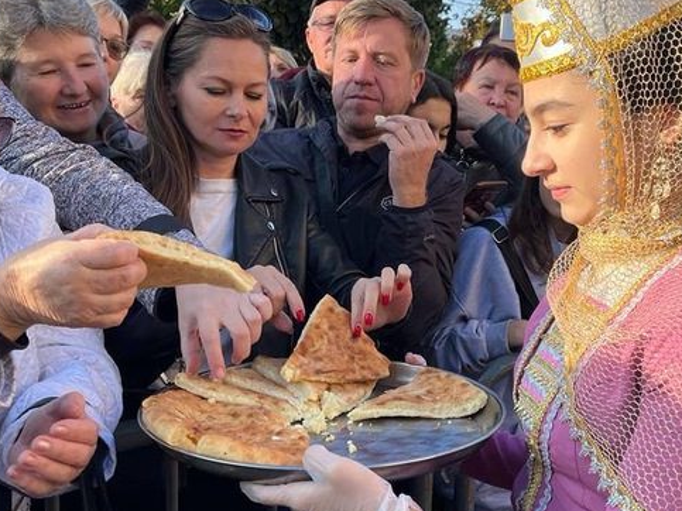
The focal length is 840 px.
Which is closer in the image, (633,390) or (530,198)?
(633,390)

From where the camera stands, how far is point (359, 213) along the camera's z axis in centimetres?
340

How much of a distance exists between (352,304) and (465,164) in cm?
257

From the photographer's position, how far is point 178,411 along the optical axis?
207 centimetres

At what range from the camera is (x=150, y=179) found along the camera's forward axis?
2957 mm

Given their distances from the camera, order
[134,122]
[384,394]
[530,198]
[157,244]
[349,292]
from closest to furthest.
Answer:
[157,244] → [384,394] → [349,292] → [530,198] → [134,122]

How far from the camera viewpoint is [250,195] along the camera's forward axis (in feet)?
9.87

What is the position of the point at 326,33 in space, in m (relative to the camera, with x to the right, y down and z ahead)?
(-0.08, -1.33, 5.01)

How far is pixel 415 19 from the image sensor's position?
3.89 m

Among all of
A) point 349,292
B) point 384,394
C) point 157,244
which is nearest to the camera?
point 157,244

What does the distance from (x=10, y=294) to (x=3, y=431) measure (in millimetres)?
455

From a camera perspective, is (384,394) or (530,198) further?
(530,198)

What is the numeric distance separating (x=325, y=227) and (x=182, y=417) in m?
1.49

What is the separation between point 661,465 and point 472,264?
1.95 m

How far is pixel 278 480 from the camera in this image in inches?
72.7

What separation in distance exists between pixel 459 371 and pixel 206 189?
4.01 ft

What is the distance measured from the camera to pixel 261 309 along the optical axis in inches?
86.3

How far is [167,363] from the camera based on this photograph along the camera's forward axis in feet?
8.41

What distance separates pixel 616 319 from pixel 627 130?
41 cm

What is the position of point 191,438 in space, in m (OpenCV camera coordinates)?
(-0.34, 0.42, 1.91)

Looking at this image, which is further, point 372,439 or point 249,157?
point 249,157

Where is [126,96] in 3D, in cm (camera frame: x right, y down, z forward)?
(-113, -84, 448)

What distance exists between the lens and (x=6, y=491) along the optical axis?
1.80m
